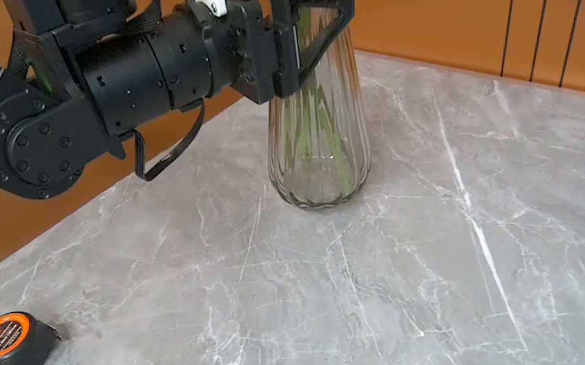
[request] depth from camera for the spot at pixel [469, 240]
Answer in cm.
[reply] 40.2 cm
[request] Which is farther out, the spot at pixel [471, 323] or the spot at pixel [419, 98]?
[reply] the spot at pixel [419, 98]
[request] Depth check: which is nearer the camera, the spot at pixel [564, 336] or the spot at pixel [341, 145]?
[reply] the spot at pixel [564, 336]
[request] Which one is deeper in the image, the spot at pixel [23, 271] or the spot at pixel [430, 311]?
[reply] the spot at pixel [23, 271]
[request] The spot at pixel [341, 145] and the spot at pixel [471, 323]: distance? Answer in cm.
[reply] 18.4 cm
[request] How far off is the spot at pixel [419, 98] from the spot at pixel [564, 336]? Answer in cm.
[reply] 35.0 cm
